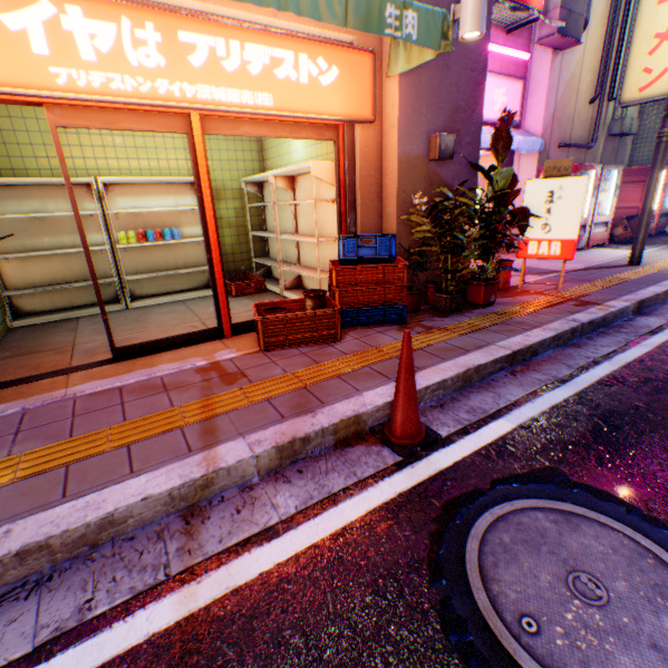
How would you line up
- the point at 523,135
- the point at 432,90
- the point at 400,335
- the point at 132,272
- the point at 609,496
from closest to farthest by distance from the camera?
the point at 609,496
the point at 400,335
the point at 432,90
the point at 132,272
the point at 523,135

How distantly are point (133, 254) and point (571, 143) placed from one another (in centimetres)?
1063

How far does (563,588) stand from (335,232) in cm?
454

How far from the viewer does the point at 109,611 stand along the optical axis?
1629 mm

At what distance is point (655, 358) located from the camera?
3.82m

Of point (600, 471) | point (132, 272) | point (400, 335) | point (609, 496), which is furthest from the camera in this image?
point (132, 272)

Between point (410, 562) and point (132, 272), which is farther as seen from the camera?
point (132, 272)

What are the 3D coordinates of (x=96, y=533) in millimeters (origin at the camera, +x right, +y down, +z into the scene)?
(-1261, 1059, 1889)

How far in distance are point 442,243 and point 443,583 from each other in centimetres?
384

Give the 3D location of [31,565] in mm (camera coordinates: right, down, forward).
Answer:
(-1497, 1149, 1761)

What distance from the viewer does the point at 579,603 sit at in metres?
1.59

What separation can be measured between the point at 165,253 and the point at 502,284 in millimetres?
5837

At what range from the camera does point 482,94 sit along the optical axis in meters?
4.99

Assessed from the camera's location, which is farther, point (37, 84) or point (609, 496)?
point (37, 84)

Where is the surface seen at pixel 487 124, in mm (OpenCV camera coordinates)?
(3635, -4953, 8435)

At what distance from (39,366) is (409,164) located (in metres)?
4.94

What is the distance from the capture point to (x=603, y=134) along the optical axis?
1023cm

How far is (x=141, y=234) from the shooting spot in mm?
5738

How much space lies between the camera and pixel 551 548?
1.84 m

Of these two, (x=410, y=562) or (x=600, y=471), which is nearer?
(x=410, y=562)

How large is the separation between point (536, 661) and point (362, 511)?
964 millimetres

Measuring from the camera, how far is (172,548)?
190 centimetres

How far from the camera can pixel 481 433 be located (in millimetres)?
2743
